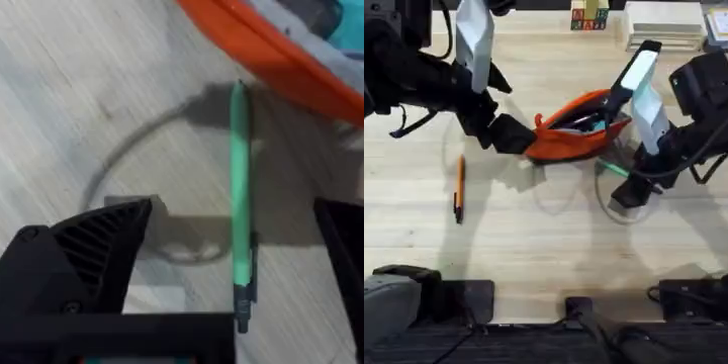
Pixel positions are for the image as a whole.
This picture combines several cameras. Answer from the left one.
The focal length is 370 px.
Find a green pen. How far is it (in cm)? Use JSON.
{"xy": [239, 202], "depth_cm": 20.6}
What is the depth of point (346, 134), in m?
0.198
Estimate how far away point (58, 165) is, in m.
0.221
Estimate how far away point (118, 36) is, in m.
0.198
